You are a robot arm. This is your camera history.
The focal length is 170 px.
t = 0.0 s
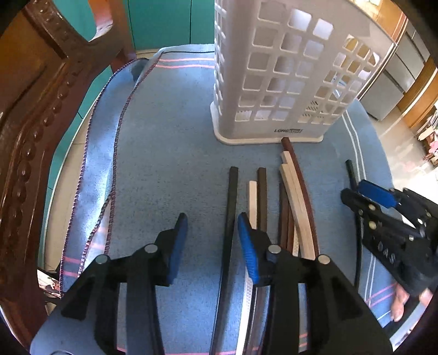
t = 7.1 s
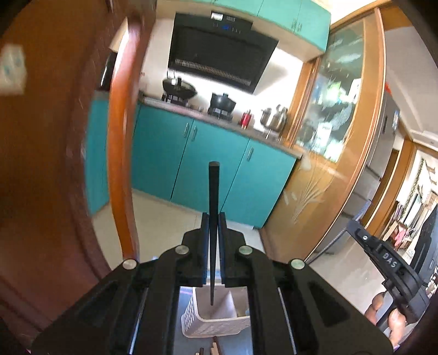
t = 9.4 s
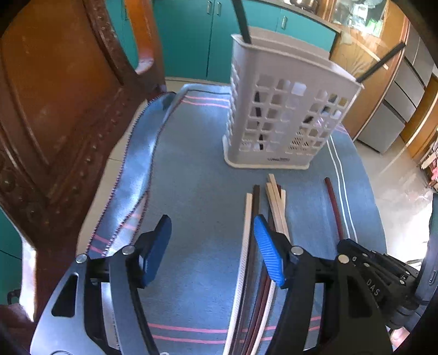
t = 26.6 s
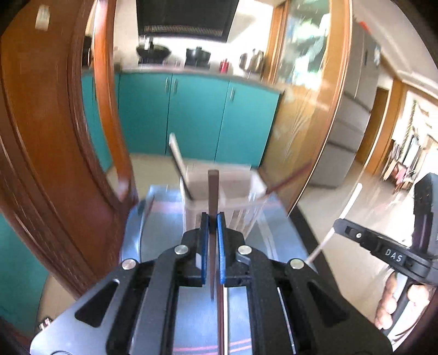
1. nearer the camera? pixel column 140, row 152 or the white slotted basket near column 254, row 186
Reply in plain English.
The white slotted basket near column 254, row 186, I think.
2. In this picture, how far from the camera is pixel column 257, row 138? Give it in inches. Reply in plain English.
Around 54.0 in.
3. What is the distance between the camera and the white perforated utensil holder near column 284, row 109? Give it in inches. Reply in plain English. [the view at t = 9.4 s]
I'd estimate 5.7 in.
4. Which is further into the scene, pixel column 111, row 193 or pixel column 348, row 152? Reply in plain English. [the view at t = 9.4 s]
Pixel column 348, row 152, it's more distant.
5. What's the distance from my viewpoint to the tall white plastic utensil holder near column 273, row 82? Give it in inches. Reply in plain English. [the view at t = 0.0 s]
The depth is 3.7 in.
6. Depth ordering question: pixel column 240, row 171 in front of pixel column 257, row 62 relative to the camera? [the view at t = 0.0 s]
no
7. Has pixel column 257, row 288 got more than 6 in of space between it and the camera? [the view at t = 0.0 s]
no
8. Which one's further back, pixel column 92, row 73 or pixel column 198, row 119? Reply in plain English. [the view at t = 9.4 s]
Pixel column 198, row 119 lies farther out.
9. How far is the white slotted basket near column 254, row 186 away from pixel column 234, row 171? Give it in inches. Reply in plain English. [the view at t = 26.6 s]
I'd say 2.0 in.
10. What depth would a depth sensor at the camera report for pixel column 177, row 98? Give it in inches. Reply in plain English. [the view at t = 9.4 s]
It's 10.7 in away.
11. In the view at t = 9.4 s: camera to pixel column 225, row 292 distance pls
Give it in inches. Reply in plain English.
It's about 5.3 in away.
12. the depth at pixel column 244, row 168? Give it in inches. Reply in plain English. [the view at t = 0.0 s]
Around 5.9 in.
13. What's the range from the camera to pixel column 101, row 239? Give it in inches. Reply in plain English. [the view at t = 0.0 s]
It's 4.1 in away.
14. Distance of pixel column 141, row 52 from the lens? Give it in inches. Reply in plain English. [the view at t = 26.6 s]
Its depth is about 40.3 in.
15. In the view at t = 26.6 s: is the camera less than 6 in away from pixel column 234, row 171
no
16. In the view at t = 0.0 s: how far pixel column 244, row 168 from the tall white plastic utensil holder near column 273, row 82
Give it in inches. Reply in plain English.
Roughly 3.1 in.
